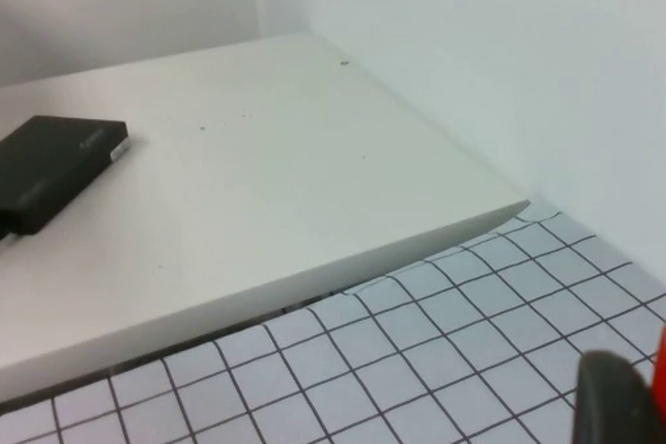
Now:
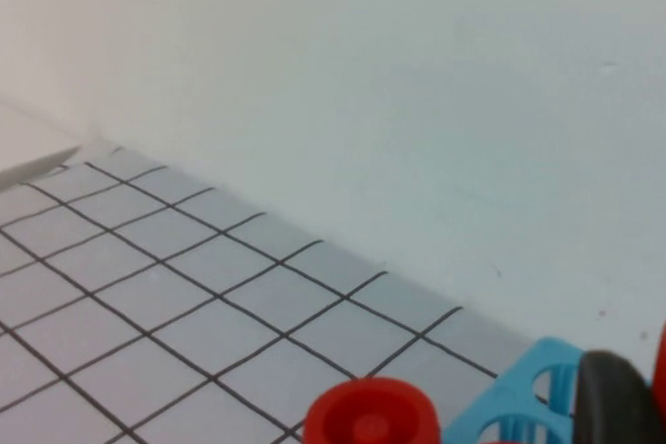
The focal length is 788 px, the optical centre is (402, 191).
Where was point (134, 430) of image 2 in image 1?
hidden
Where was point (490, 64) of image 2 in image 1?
out of view
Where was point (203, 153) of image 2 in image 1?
[630, 239]
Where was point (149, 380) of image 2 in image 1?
hidden
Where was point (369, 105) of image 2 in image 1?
out of view
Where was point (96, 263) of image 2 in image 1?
[562, 313]
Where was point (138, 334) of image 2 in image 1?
hidden
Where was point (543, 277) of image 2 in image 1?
out of view
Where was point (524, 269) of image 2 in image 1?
out of view
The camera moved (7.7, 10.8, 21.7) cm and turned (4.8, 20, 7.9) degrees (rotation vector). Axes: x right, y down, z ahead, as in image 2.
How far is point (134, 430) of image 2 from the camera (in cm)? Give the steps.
Same point in image 1: hidden, so can't triangulate
Estimated depth ≈ 30.1 cm
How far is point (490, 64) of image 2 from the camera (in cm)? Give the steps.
Same point in image 1: out of view, so can't triangulate
Estimated depth ≈ 31.2 cm
